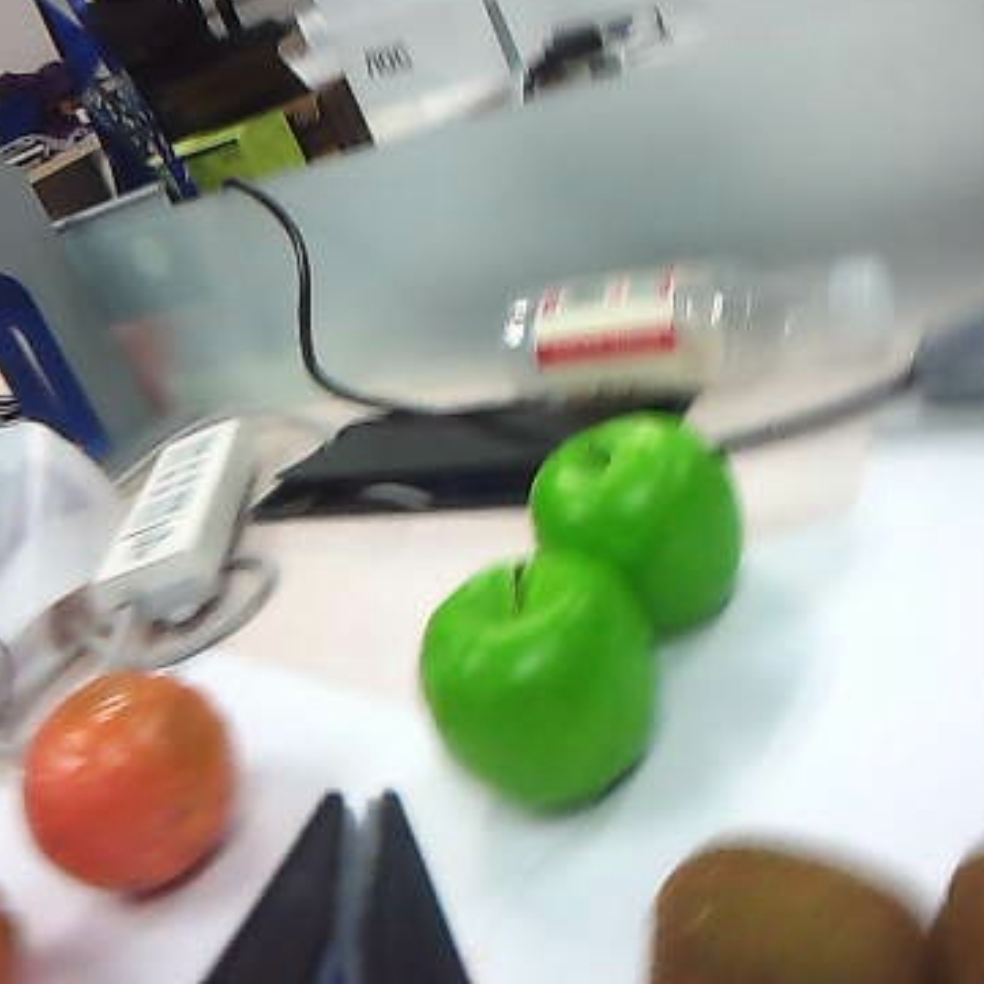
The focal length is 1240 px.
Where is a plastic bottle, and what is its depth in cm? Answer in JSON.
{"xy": [685, 328], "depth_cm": 62.4}
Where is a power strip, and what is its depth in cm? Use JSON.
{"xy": [164, 562], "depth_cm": 63.3}
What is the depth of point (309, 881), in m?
0.083
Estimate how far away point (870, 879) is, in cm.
29.0
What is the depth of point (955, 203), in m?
0.585
